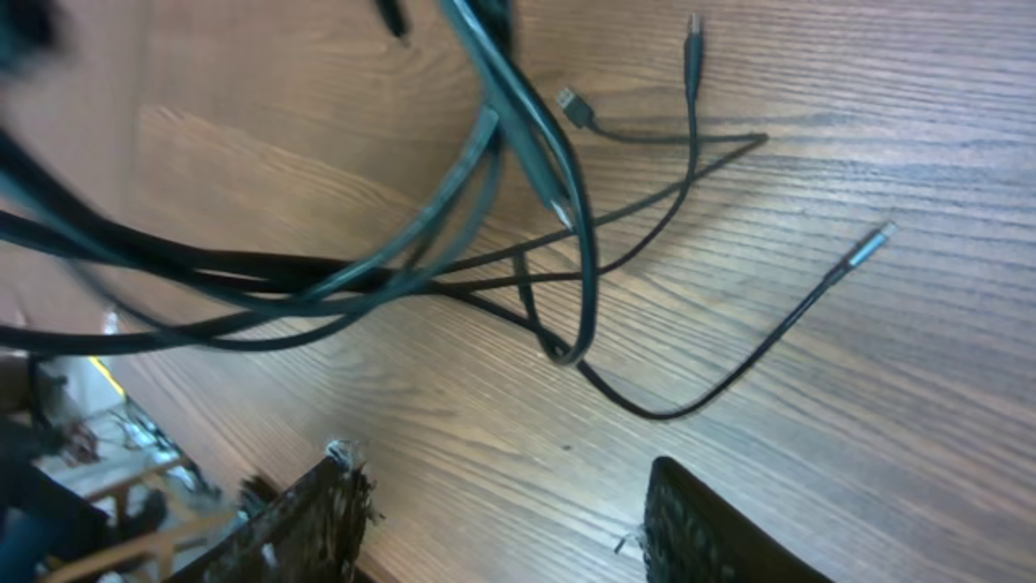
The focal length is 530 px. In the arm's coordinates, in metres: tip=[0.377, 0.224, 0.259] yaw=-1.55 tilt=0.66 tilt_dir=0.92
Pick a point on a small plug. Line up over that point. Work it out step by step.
Small plug: pixel (577, 110)
Where the gripper would land: (740, 333)
Gap right in the image ≈ -0.110 m
Gap up in the image ≈ 0.152 m
Image right, in the arm's axes = (cos(yaw), sin(yaw)) = (cos(-1.55), sin(-1.55)) = (0.021, -1.000)
Image up, in the arm's axes = (-sin(yaw), cos(yaw)) = (1.000, 0.021)
Move = gap right · image right + gap up · image up = -0.110 · (0.021, -1.000) + 0.152 · (1.000, 0.021) = (0.150, 0.113) m
Target = tip + move = (0.377, 0.224) + (0.150, 0.113) = (0.527, 0.337) m
Length of the move = √(0.150² + 0.113²) = 0.188 m
Lined up to begin with (within 0.02 m)? 0.188 ≥ 0.02, so no
